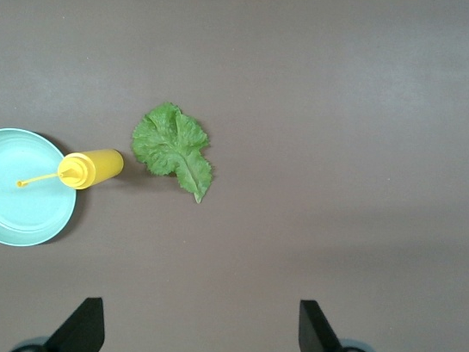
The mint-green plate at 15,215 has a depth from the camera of 57 cm.
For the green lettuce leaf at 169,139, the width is 10 cm.
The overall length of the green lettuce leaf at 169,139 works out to 15 cm.
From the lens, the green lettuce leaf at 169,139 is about 55 cm away.
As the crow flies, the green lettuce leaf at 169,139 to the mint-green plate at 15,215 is 30 cm.
